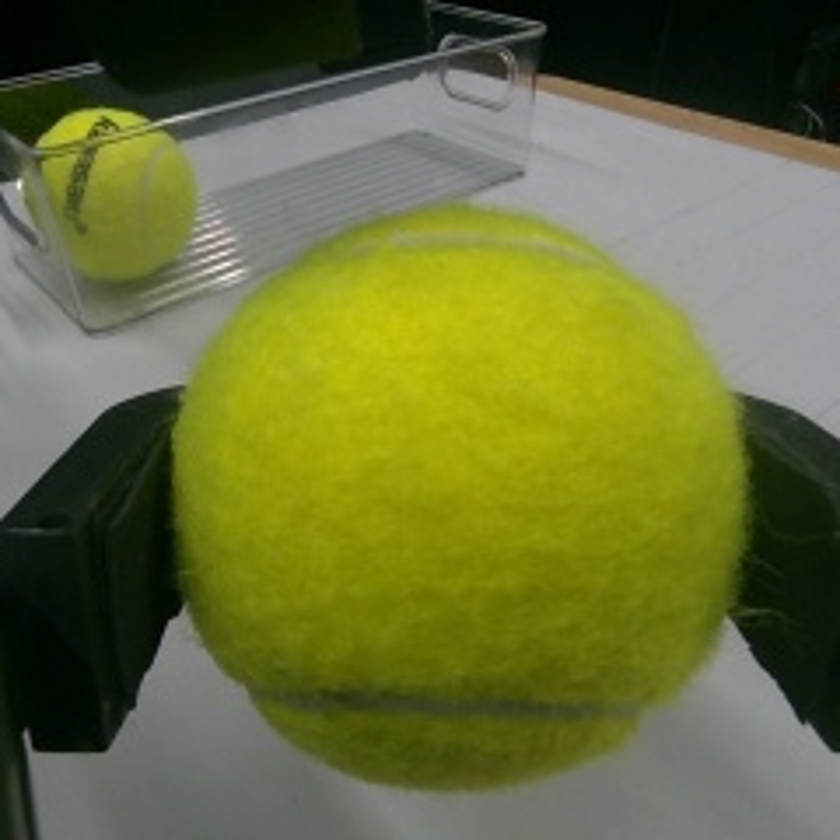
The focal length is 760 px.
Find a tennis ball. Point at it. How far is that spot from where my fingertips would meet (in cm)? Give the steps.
Where the fingertips would meet: at (440, 464), depth: about 11.2 cm
Tennis ball: at (456, 439), depth: about 5.1 cm
Forward = object depth - fingertip depth = 5.1 - 11.2 = -6.1 cm
Right of the fingertips: about -0.4 cm
Down from the fingertips: about -0.5 cm
Total distance = sqrt(forward^2 + right^2 + down^2) = sqrt((-6.1)^2 + (-0.4)^2 + (-0.5)^2) = 6.1 cm
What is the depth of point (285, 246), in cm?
32.8
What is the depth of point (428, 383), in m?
0.052
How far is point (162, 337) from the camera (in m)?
0.288
